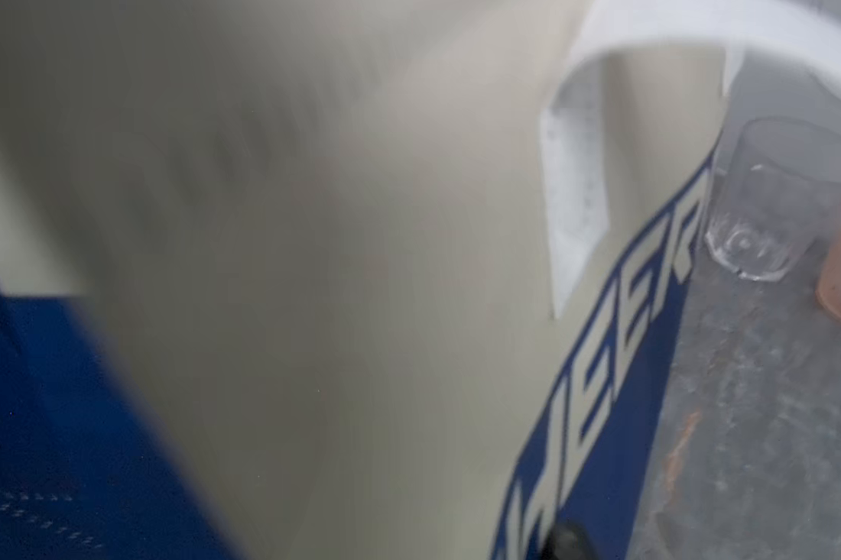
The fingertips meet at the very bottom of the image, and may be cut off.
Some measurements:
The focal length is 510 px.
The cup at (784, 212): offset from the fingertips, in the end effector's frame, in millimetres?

213 millimeters to the right, 50 millimeters down, 269 millimeters forward

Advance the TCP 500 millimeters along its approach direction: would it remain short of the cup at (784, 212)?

no

